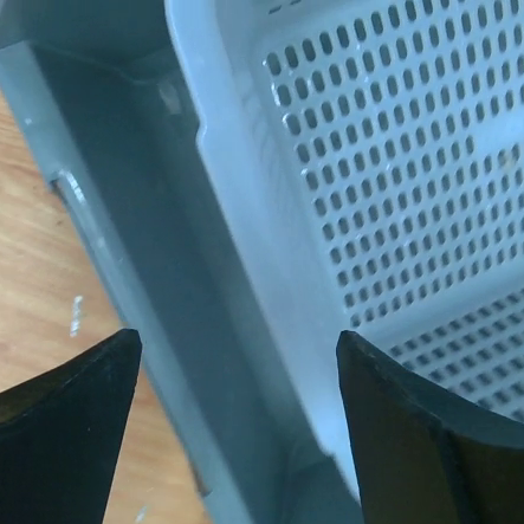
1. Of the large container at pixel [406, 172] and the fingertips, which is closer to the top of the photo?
the large container at pixel [406, 172]
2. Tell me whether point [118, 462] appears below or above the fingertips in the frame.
below
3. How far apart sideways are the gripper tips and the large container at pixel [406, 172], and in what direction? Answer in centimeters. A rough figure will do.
9 cm to the right
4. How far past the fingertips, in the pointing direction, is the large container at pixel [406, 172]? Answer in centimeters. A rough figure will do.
approx. 14 cm
